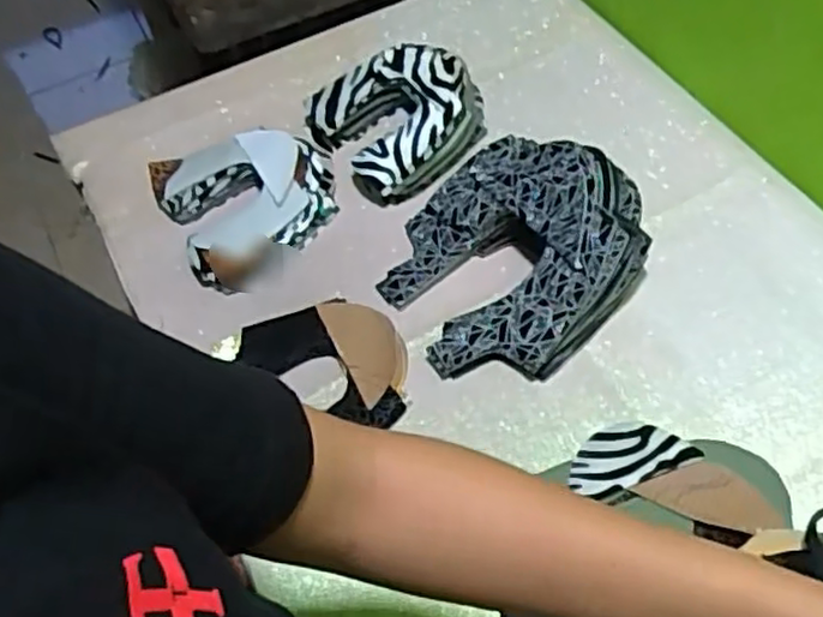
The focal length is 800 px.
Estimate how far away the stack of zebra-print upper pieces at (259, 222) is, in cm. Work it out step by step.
Edge pixels: (161, 210), (328, 152)
Real span ≈ 17.3 cm
Apparent span = sqrt((328 - 161)^2 + (210 - 152)^2) = 177 px
Depth = focal length * real span / apparent span = 800 * 17.3 / 177 = 78.2 cm
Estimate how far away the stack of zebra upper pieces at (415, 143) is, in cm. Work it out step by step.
Edge pixels: (321, 147), (462, 58)
Real span ≈ 17.3 cm
Apparent span = sqrt((462 - 321)^2 + (147 - 58)^2) = 167 px
Depth = focal length * real span / apparent span = 800 * 17.3 / 167 = 82.9 cm
